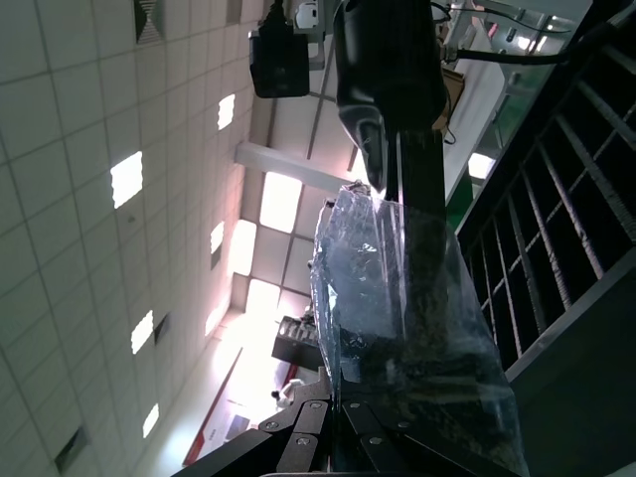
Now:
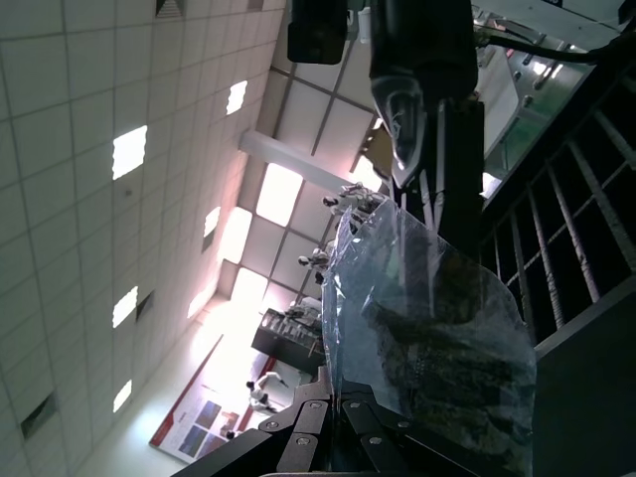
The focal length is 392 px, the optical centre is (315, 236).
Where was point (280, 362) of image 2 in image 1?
[303, 368]
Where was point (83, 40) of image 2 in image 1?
[69, 75]
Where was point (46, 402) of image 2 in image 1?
[76, 436]
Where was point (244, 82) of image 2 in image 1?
[232, 96]
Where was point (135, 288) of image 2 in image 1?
[150, 312]
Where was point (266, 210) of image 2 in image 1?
[270, 219]
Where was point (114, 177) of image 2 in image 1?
[116, 206]
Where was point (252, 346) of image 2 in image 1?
[273, 355]
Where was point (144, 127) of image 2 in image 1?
[139, 153]
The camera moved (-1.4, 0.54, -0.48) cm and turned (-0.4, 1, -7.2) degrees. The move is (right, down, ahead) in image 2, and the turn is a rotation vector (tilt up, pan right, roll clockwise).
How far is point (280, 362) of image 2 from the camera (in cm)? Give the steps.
Match in image 1: (303, 368)
Lens distortion: small
Without the rotation = (303, 368) rotated by (0.4, -1, 7.2) degrees = (280, 362)
Parallax in x = 280 - 280 = 0 px, too small to triangulate
Depth ~ 937.3 cm
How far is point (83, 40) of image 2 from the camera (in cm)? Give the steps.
Match in image 1: (69, 75)
Lens distortion: small
Without the rotation = (69, 75) rotated by (0.4, -1, 7.2) degrees = (81, 40)
Parallax in x = 81 - 83 = -2 px, too small to triangulate
Depth ~ 339.2 cm
